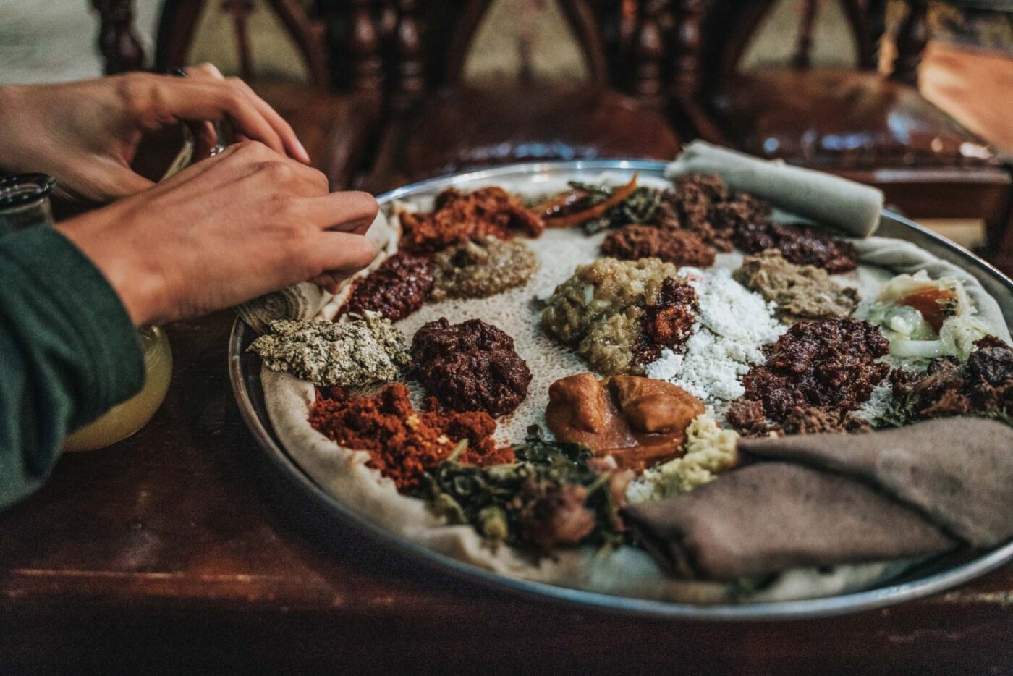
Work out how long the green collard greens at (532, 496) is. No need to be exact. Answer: Roughly 89 mm.
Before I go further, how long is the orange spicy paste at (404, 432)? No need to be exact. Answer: Roughly 101 mm.
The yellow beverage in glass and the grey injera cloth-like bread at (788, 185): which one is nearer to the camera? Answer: The yellow beverage in glass.
